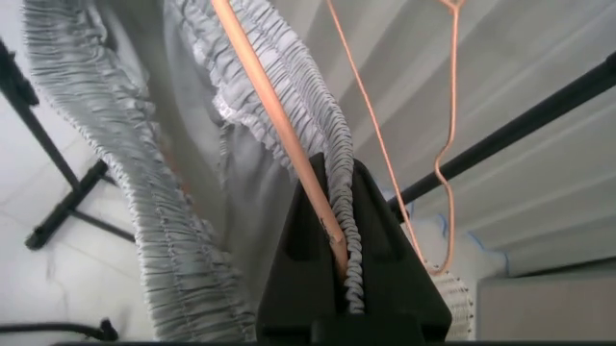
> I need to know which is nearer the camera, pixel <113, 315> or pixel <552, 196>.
Pixel <113, 315>
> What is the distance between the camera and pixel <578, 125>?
880 millimetres
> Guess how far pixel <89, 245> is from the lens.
963 millimetres
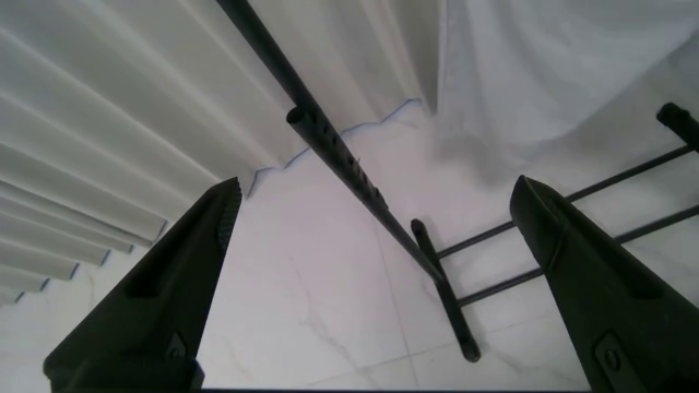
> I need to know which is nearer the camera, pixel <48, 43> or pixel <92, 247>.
Pixel <48, 43>
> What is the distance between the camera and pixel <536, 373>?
797 millimetres
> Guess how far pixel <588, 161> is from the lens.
965 millimetres
